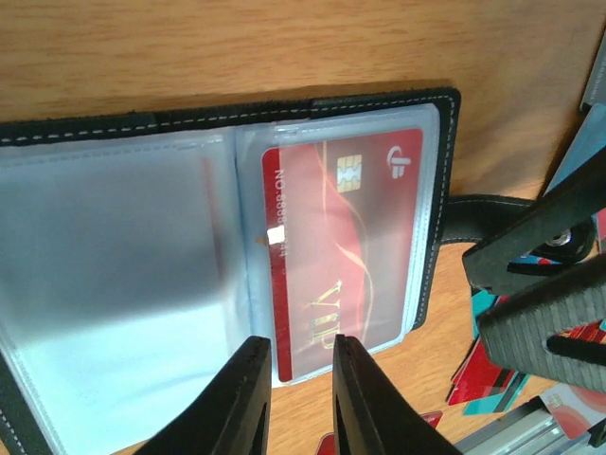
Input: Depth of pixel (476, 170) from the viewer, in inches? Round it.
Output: It's about 6 in away.
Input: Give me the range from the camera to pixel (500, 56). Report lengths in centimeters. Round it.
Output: Roughly 13 cm from the viewpoint.
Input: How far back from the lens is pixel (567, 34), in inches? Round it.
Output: Maybe 6 in.
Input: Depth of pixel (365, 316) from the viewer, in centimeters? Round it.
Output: I'd say 14 cm.
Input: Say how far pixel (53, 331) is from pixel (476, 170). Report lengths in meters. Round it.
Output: Roughly 0.15 m in a straight line.
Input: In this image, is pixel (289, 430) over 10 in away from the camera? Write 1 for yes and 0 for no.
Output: 0
